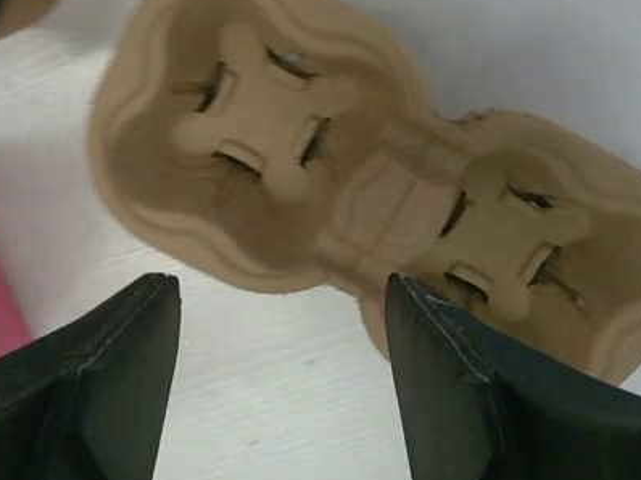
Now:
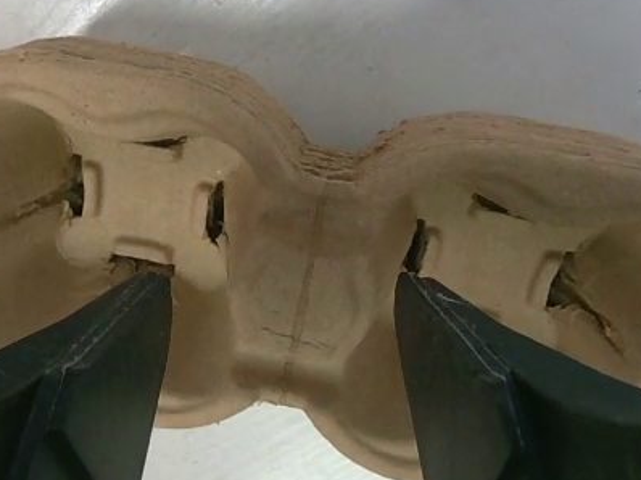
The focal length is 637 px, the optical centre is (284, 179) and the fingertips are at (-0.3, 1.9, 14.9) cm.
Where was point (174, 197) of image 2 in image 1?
[287, 119]
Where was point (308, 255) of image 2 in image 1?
[414, 175]
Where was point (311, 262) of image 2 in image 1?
[414, 181]
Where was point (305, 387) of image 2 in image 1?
[362, 283]
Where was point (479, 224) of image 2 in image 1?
[503, 206]
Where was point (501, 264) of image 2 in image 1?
[508, 242]
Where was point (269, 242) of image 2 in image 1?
[388, 158]
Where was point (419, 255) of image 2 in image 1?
[457, 216]
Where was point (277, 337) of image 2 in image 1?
[366, 233]
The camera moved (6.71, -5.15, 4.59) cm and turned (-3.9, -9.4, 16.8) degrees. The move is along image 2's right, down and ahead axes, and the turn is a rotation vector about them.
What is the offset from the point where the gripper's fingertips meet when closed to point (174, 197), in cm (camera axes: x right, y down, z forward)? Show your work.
In image 1: (287, 119)
Lens distortion: small
With the camera's turn undone = (287, 119) rotated by (3.9, 9.4, -16.8) degrees = (367, 61)
Parallax in x = 367 − 174 = 193 px
Pixels from centre = 367 − 284 = 83 px
Depth = (focal length × move right − pixels from centre × move ahead) ÷ parallax = (637 × 6.71 − 83 × 4.59) ÷ 193 = (4274.27 − 380.97) ÷ 193 = 3893.3 ÷ 193 = 20.2 cm
Right of the camera = (x − centre x) × depth ÷ focal length = (174 − 284) × 20.2 ÷ 637 = -3.5 cm
Down from the camera = (y − centre y) × depth ÷ focal length = (197 − 179) × 20.2 ÷ 637 = 0.6 cm
From the fingertips = (right, down, depth) − fingertips = (-3.5, 0.6, 20.2) − (-0.3, 1.9, 14.9) = (-3.2, -1.3, 5.3) cm
Between the fingers? no
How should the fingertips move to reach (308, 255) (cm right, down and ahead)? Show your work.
In image 1: (414, 175)
Lens distortion: small
With the camera's turn undone = (414, 175) rotated by (3.9, 9.4, -16.8) degrees = (513, 76)
Parallax in x = 513 − 308 = 205 px
Pixels from centre = 513 − 284 = 229 px
Depth = (focal length × move right − pixels from centre × move ahead) ÷ parallax = (637 × 6.71 − 229 × 4.59) ÷ 205 = (4274.27 − 1051.11) ÷ 205 = 3223.16 ÷ 205 = 15.7 cm
Right of the camera = (x − centre x) × depth ÷ focal length = (308 − 284) × 15.7 ÷ 637 = 0.6 cm
Down from the camera = (y − centre y) × depth ÷ focal length = (255 − 179) × 15.7 ÷ 637 = 1.9 cm
From the fingertips = (right, down, depth) − fingertips = (0.6, 1.9, 15.7) − (-0.3, 1.9, 14.9) = (0.9, 0.0, 0.8) cm
Between the fingers? maybe
